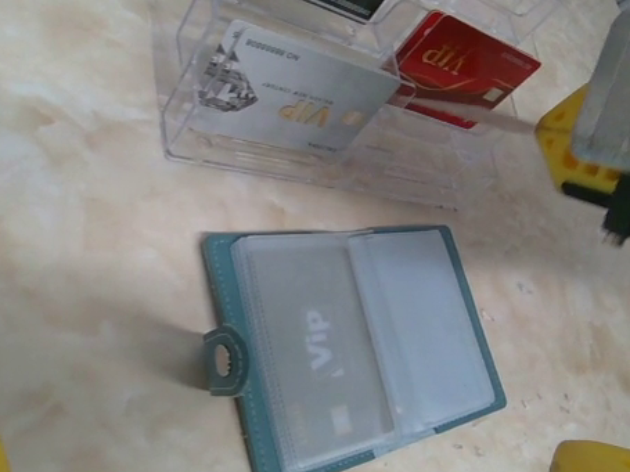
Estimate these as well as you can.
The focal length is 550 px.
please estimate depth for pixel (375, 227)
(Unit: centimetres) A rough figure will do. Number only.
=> 29
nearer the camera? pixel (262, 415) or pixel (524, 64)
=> pixel (262, 415)
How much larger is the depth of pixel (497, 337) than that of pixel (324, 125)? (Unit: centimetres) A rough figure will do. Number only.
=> 6
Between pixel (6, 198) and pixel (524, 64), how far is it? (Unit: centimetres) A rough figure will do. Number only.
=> 26
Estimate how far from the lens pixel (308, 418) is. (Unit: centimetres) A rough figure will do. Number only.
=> 21
